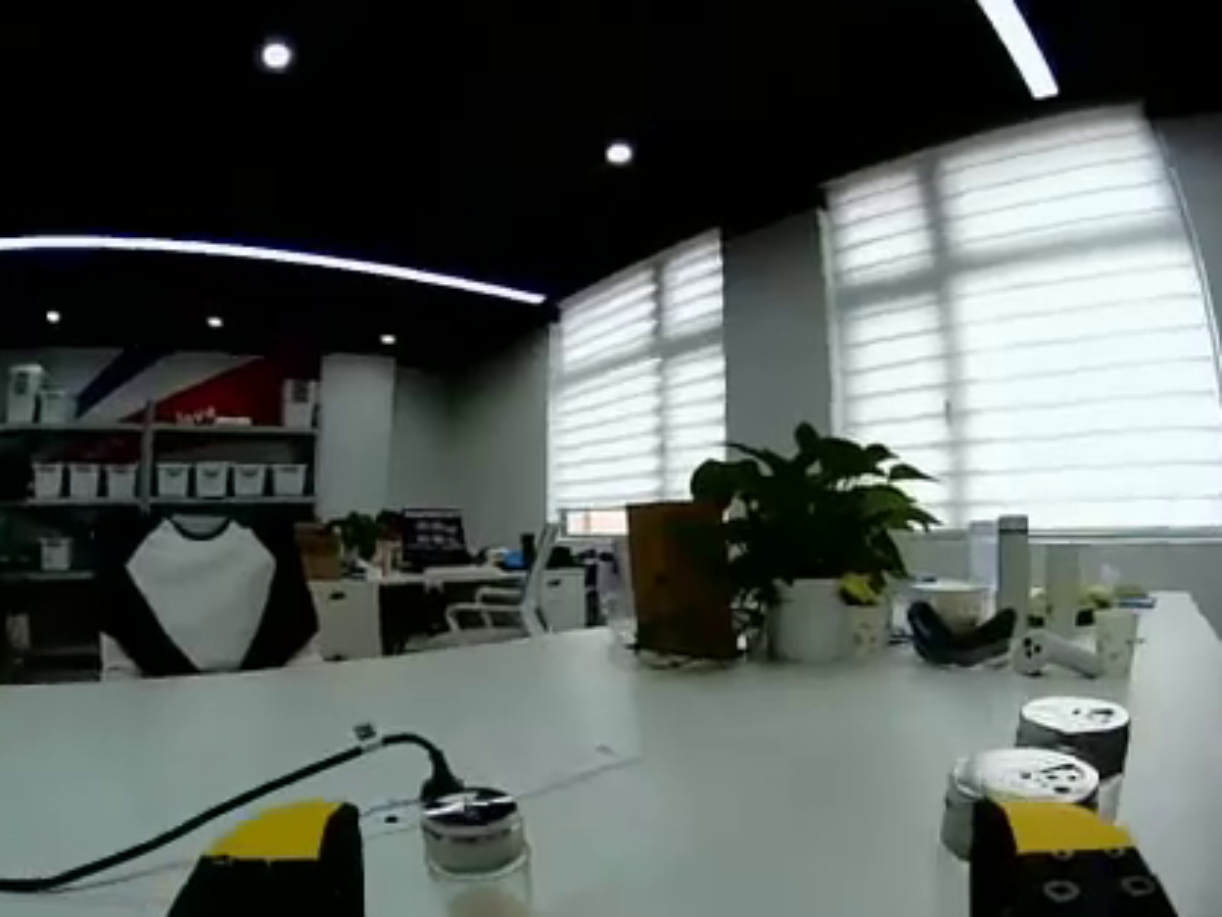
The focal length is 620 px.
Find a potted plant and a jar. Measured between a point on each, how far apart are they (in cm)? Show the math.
Potted plant: pixel (812, 515), depth ≈ 90.1 cm
Jar: pixel (471, 824), depth ≈ 21.7 cm
Difference in the image plane ≈ 32.1 cm
Depth difference = 90.1 − 21.7 = 68.4 cm
Total distance = √(difference in the image plane² + depth difference²) = √(32.1² + 68.4²) = 75.6 cm
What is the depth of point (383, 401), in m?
4.794
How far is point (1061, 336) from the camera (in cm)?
194.9
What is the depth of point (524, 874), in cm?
23.0
